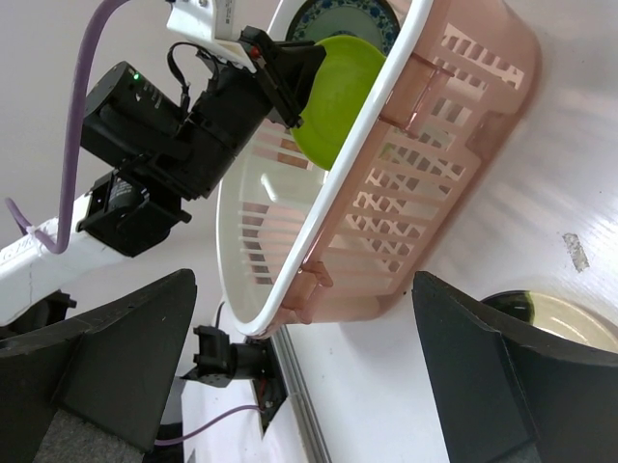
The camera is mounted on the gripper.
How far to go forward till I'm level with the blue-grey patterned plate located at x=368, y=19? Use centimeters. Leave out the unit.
41.2
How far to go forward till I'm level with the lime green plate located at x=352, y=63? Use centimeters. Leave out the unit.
33.6
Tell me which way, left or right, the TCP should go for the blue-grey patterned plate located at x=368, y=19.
right
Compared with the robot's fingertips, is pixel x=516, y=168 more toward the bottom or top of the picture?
Top.
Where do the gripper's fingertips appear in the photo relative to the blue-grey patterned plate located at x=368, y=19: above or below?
Below.
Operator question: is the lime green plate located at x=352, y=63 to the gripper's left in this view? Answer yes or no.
No.
